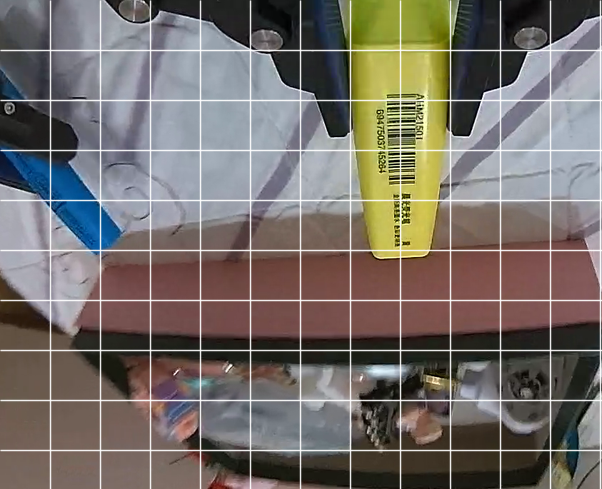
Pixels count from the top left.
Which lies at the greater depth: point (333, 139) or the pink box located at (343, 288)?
the pink box located at (343, 288)
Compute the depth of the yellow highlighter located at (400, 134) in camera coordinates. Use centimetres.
11.1 cm
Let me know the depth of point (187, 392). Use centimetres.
24.1 cm
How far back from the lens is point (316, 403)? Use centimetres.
20.4 cm
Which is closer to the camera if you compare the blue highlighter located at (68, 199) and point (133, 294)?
the blue highlighter located at (68, 199)
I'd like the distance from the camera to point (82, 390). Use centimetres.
178.0 cm
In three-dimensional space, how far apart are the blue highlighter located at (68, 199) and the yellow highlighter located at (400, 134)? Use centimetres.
14.4 cm
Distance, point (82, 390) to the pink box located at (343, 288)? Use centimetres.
200.9 cm
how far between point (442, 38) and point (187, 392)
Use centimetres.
22.4 cm
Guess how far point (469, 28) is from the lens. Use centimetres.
7.4 cm
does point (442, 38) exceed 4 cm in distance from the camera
yep
